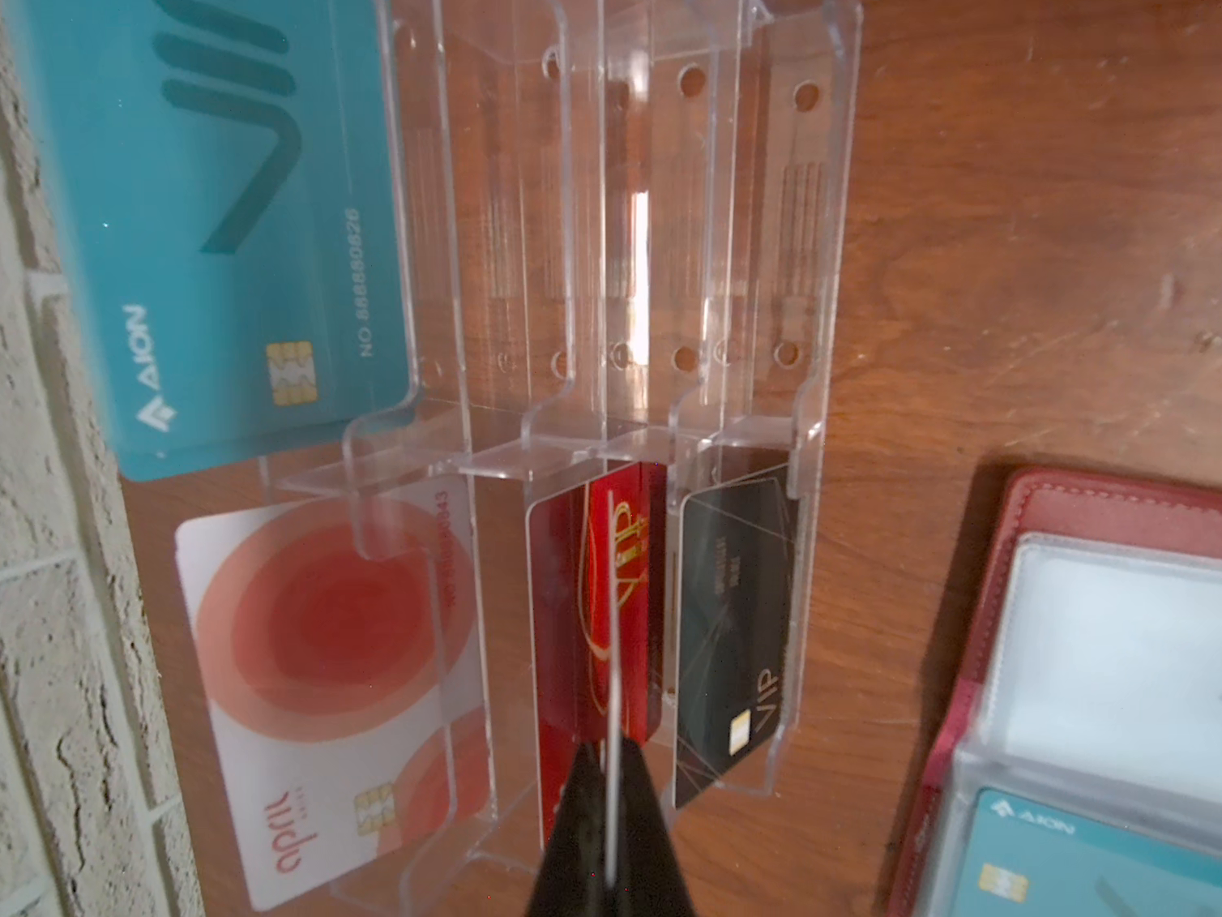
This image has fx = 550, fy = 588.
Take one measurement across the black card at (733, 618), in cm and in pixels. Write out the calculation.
Actual size ~ 8.4 cm
Edge pixels: (725, 772), (742, 478)
Size in the image = sqrt((742 - 725)**2 + (772 - 478)**2) = 294 px
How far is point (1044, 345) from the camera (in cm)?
13.8
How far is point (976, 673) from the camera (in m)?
0.152
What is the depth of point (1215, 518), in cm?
13.1
